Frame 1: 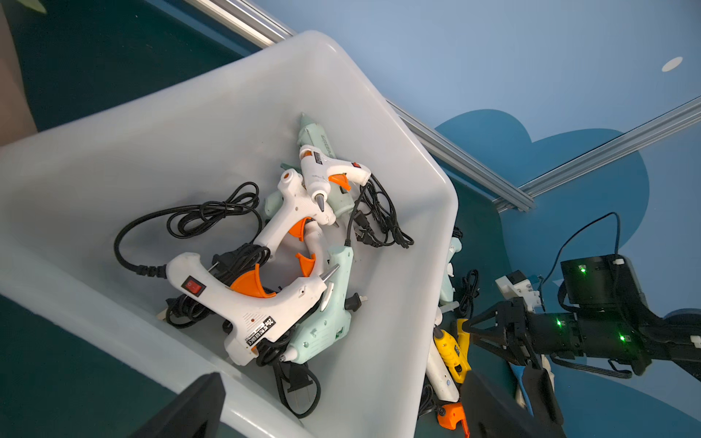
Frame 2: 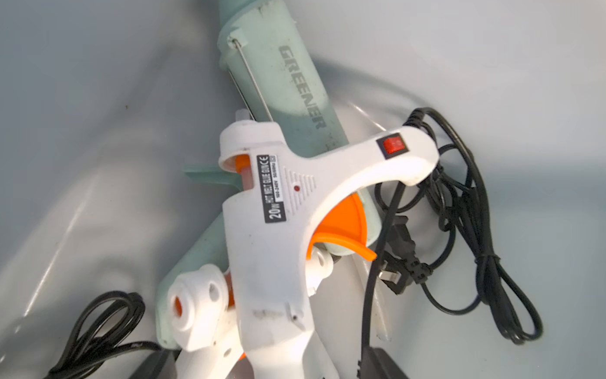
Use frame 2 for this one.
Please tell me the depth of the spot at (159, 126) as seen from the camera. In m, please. 0.157 metres
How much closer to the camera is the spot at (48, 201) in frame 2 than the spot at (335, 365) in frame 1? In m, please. 0.155 metres
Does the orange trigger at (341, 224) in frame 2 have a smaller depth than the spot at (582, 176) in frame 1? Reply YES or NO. YES
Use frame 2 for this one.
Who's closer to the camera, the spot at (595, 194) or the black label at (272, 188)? The black label at (272, 188)
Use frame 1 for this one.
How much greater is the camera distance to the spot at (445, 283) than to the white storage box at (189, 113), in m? 0.266 metres
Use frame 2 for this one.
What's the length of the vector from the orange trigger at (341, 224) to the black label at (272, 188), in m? 0.039 metres
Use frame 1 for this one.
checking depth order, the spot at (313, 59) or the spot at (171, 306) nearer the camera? The spot at (171, 306)
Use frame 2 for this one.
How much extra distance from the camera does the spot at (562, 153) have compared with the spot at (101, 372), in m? 0.027 metres
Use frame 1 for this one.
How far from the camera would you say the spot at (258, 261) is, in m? 0.261 metres
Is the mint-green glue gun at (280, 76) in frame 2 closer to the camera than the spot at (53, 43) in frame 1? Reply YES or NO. YES
